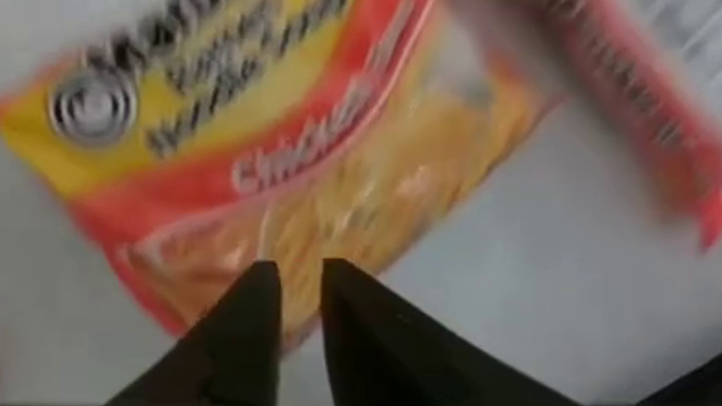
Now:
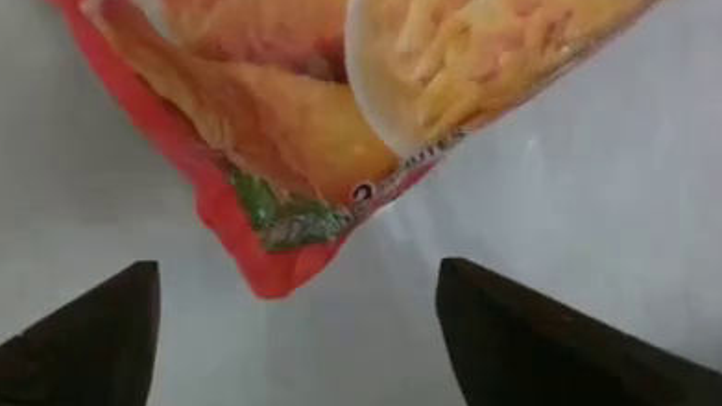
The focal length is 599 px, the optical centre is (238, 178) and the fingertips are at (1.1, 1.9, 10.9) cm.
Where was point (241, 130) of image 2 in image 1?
[203, 312]
